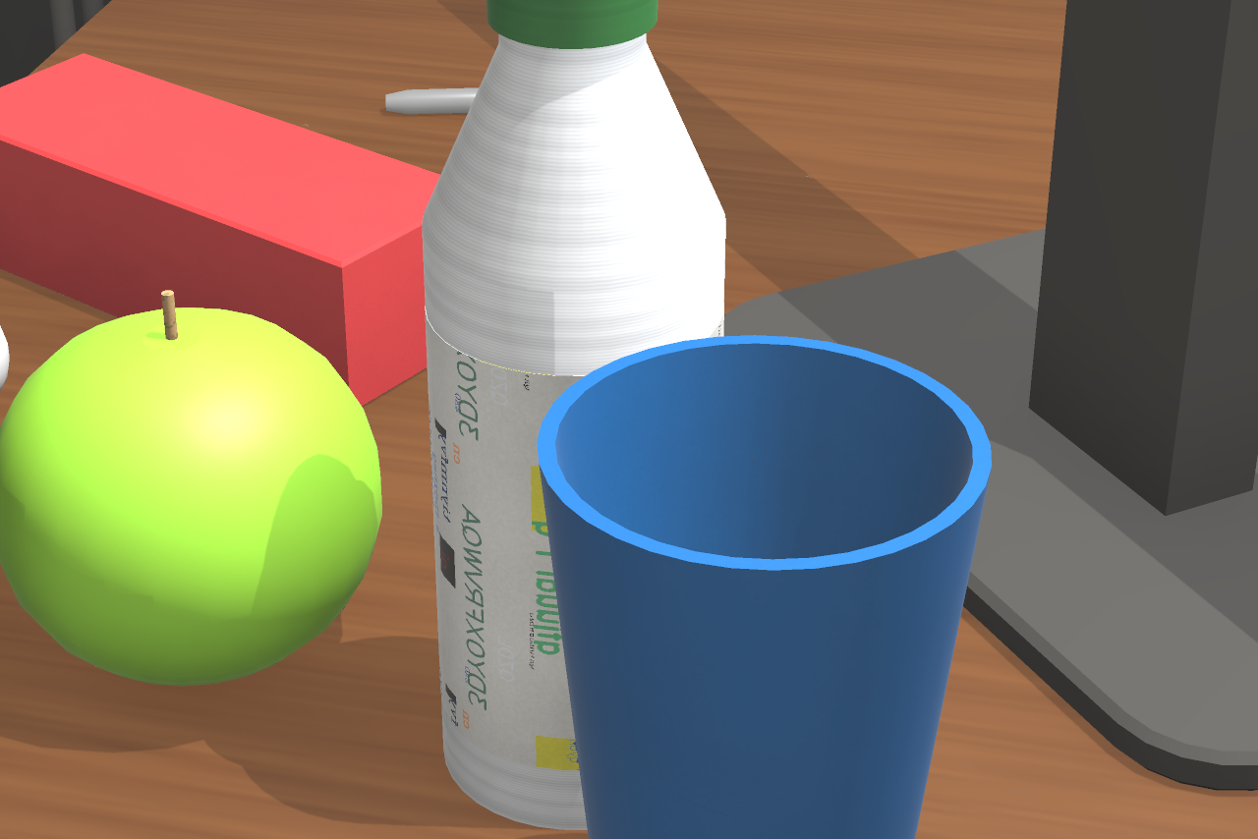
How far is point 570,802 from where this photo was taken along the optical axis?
510 mm

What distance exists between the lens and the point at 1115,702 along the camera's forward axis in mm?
534

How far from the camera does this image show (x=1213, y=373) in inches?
22.86

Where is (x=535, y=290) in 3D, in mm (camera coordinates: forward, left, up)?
(454, 16, 23)

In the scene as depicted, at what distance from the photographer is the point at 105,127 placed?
0.700 m

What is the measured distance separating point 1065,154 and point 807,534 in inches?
6.69

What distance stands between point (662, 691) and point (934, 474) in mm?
64

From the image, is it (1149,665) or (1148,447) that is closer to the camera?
(1149,665)

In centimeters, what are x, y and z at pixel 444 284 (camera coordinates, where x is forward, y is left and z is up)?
(46.6, 3.3, 2.4)

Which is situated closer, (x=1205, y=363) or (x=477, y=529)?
(x=477, y=529)

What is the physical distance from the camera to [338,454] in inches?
20.85

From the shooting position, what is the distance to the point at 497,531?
483 millimetres

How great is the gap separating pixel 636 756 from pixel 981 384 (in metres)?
0.248

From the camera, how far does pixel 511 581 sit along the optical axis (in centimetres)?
48.7

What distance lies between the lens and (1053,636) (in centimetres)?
55.4

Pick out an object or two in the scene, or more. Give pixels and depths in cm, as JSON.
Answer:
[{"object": "bottle", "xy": [519, 314], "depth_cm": 45.7}]

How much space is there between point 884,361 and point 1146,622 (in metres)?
0.141

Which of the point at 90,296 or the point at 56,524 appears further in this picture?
the point at 90,296
